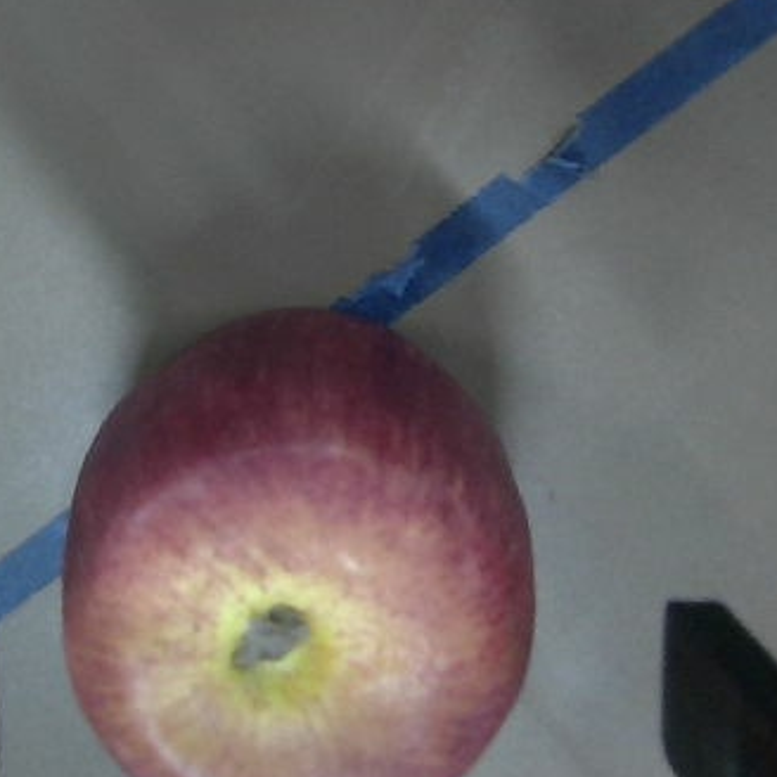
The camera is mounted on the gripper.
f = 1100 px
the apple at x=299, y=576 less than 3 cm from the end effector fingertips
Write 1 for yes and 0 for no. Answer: 1
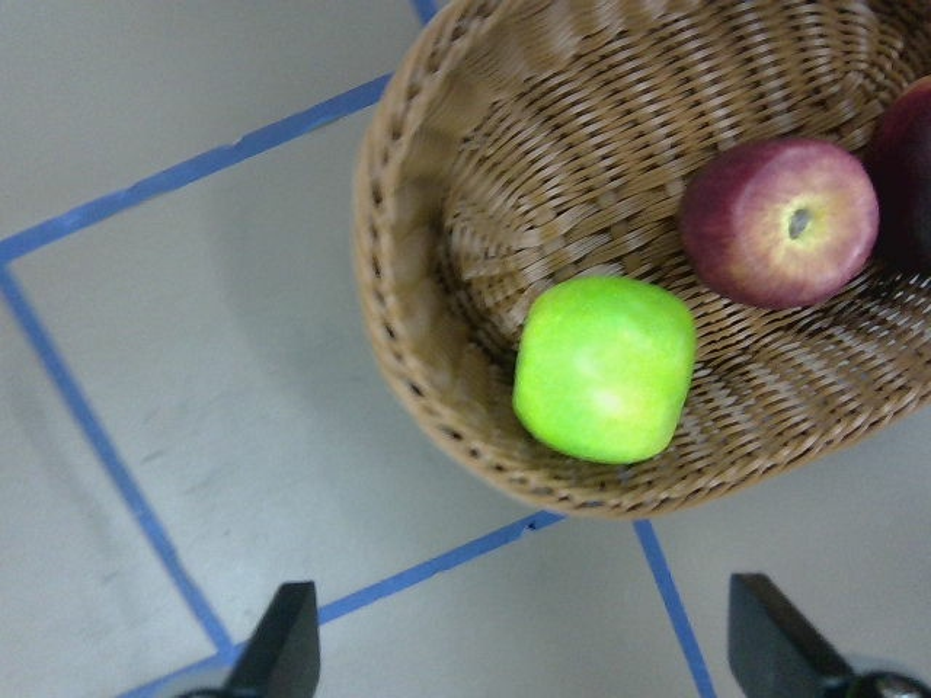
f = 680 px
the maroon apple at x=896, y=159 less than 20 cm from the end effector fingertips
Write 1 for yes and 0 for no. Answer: 0
